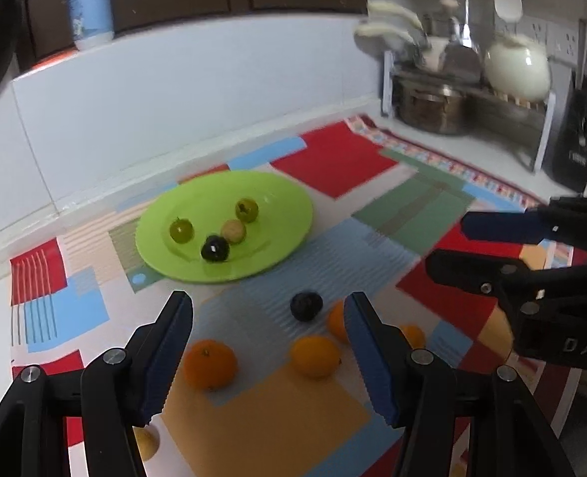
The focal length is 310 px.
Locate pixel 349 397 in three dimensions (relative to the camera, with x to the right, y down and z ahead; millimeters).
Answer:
(44, 120, 206)

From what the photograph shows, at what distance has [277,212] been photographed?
1.247 ft

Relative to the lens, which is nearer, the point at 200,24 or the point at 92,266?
the point at 92,266

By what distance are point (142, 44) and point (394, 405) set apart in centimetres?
44.4

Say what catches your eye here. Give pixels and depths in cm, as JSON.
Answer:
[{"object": "dark plum", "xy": [215, 248], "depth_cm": 30.4}, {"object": "green plate", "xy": [282, 240], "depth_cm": 33.2}, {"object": "bright mat", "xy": [272, 444], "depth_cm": 17.9}]

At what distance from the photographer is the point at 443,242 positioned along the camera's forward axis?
335 mm

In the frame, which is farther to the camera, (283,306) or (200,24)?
(200,24)

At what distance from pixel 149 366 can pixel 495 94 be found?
2.180 ft

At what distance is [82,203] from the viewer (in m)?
0.357

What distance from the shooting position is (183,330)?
0.103 metres

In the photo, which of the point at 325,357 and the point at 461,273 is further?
the point at 325,357

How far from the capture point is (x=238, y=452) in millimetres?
174

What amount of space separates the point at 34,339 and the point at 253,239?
27.7cm

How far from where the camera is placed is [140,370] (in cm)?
7.0

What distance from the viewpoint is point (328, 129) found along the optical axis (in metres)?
0.577

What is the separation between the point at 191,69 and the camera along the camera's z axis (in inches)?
14.78

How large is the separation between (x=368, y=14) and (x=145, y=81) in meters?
0.595

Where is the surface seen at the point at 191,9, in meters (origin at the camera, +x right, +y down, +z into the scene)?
(-0.159, -0.370, 0.374)
